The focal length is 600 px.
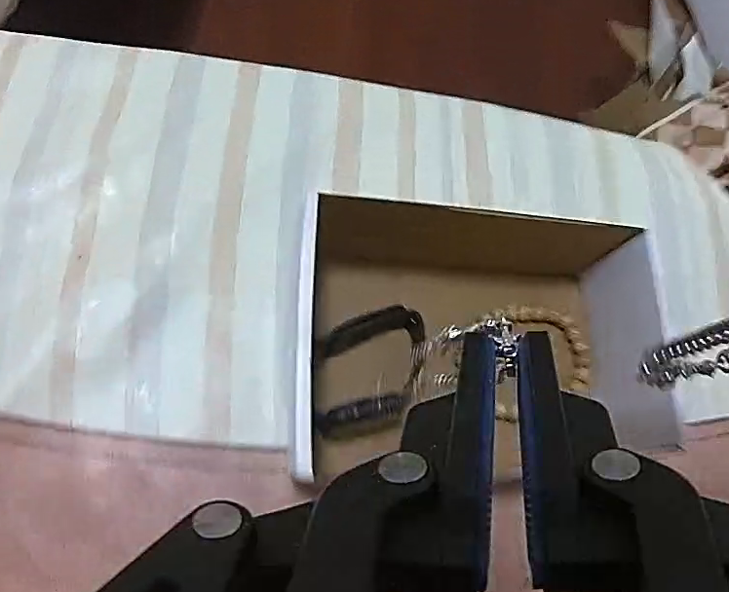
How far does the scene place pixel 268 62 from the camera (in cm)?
86.9

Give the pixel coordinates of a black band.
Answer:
[365, 369]

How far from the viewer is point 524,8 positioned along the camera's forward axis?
1039 mm

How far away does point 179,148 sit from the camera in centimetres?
31.9

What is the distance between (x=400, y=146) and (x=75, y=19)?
2.470ft

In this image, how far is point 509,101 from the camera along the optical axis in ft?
3.141

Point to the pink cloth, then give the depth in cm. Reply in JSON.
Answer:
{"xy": [39, 505], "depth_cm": 24.9}

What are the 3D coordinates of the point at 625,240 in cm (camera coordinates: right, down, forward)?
(14.0, -2.8, 30.0)

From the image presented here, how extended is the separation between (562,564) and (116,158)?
309 mm

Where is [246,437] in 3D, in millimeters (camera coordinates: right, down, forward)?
(-59, 70, 284)

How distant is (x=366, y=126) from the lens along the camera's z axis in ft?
1.148

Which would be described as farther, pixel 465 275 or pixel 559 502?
pixel 465 275

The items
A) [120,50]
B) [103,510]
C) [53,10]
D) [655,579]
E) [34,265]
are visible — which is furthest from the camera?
[53,10]

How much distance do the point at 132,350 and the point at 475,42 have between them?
0.900 metres

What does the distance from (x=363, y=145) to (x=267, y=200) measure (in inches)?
2.67

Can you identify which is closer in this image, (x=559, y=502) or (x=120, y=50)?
(x=559, y=502)

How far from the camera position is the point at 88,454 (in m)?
0.263

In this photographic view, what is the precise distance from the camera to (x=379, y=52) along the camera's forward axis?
3.027 feet

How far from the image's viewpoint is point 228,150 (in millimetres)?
325
